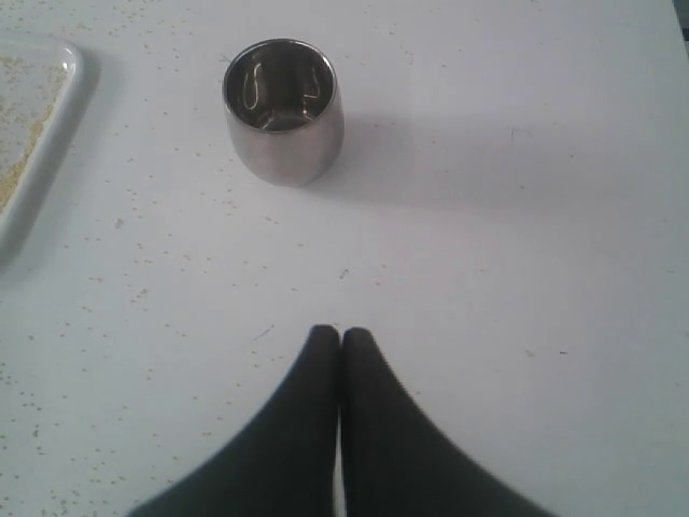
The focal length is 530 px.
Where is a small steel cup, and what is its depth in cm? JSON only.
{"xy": [281, 92], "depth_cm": 35.3}
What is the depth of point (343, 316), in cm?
33.3
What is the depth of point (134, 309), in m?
0.34
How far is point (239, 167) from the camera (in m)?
0.38
